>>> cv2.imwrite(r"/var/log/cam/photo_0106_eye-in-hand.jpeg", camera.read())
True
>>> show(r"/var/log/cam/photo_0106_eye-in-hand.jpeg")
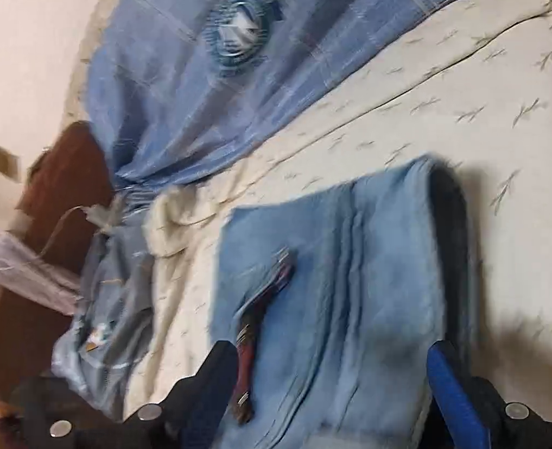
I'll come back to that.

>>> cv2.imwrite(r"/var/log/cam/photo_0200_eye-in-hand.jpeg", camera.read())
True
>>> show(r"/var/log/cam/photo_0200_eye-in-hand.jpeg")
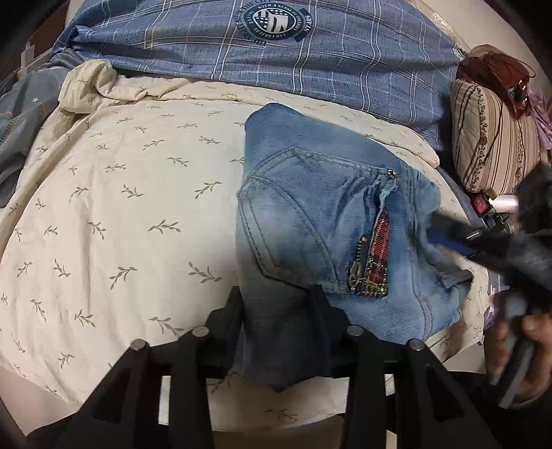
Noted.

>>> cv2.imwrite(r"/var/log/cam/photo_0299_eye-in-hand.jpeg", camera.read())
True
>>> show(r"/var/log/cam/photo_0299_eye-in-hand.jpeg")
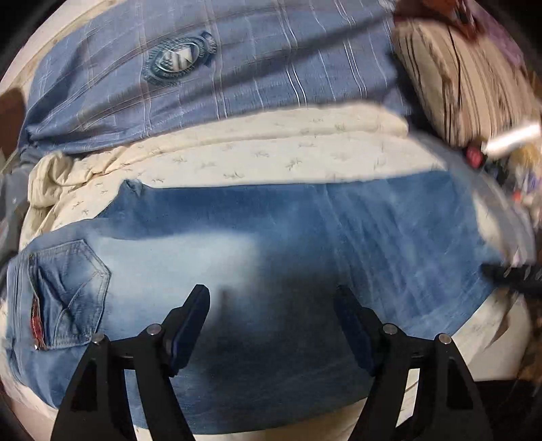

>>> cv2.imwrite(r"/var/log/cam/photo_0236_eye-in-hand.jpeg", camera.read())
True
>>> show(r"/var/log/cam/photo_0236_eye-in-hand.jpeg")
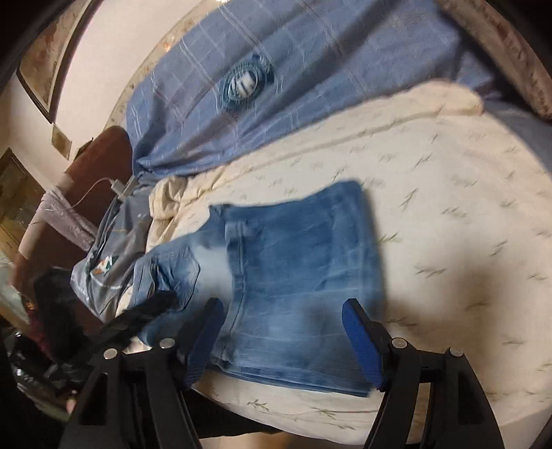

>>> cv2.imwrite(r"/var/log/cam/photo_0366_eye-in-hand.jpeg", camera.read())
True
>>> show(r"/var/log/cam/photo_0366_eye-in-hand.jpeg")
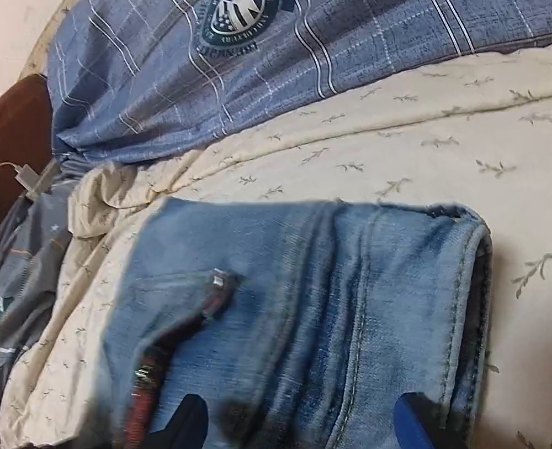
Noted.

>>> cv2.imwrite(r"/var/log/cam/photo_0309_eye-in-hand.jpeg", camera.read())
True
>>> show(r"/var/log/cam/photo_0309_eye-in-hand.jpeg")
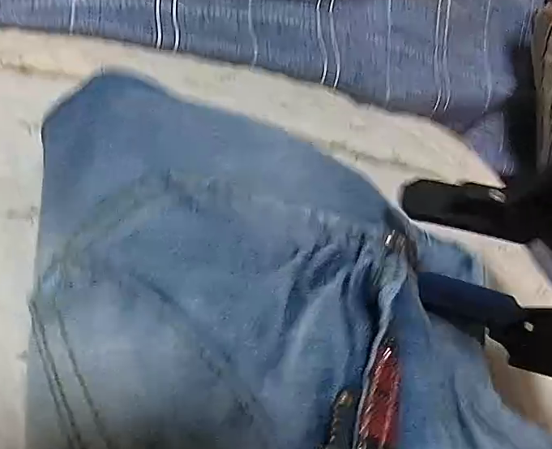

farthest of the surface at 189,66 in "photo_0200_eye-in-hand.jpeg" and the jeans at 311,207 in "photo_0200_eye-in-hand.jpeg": The surface at 189,66 in "photo_0200_eye-in-hand.jpeg"
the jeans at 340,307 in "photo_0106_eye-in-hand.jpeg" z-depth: 169mm
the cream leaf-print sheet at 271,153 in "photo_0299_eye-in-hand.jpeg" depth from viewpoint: 259mm
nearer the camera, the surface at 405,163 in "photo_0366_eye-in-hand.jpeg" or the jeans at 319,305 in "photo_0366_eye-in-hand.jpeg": The jeans at 319,305 in "photo_0366_eye-in-hand.jpeg"
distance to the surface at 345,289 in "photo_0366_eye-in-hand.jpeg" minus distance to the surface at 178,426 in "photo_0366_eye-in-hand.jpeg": 44mm
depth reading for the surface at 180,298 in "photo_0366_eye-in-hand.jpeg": 160mm
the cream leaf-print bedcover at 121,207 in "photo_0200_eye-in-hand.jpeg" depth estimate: 150mm
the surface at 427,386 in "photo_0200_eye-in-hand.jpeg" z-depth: 46mm
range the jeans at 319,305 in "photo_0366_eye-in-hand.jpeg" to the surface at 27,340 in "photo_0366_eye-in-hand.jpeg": 509mm
